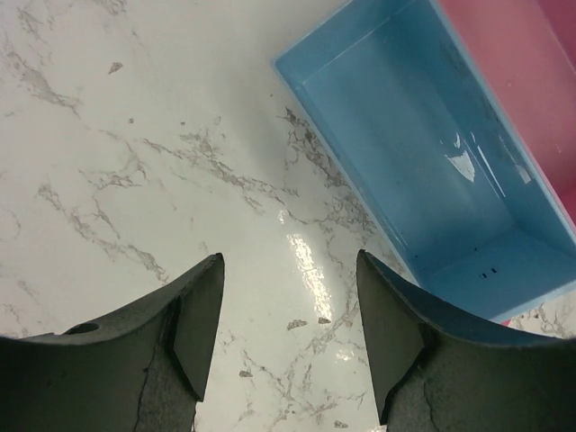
what's the forward distance to the pink bin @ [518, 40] from the fingertips along the approach axis
No need to be exact.
135 mm.
How much approach distance remains between the fingertips and the blue tub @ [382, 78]? No need to be exact.
131 mm.
Does the blue tub appear on the left or right relative to the tool tip?
Right.
Identify whether the pink bin is left or right of the gripper in the image.
Right.
